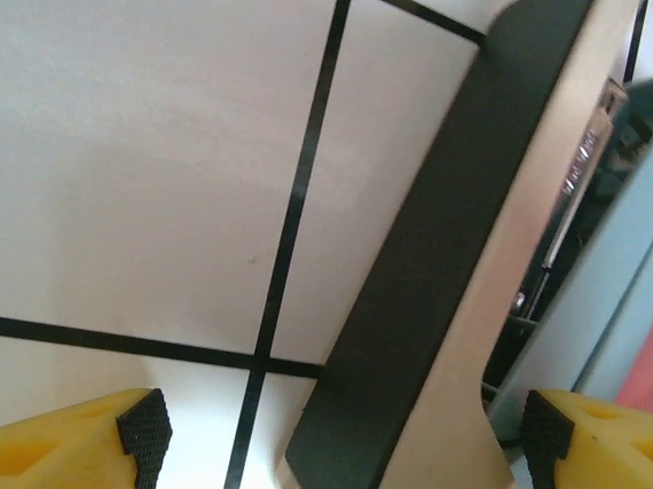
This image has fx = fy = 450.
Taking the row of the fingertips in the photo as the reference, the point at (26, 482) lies below it.
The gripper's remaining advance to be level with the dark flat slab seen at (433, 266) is 1.2 centimeters.
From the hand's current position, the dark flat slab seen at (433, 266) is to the right.
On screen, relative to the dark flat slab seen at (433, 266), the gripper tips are lower.
